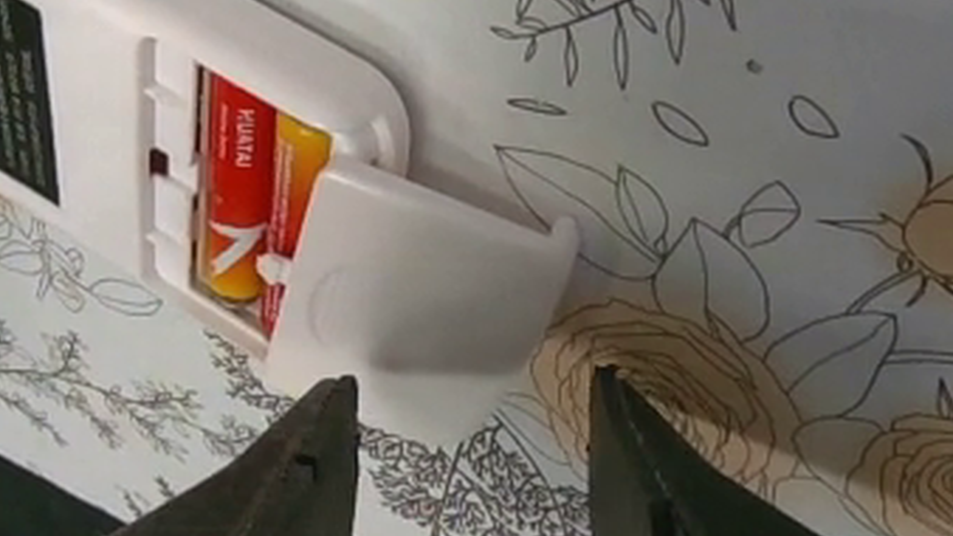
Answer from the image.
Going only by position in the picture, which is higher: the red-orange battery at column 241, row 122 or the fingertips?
the red-orange battery at column 241, row 122

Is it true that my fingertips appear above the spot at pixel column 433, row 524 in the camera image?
yes

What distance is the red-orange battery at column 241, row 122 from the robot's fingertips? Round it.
2 in

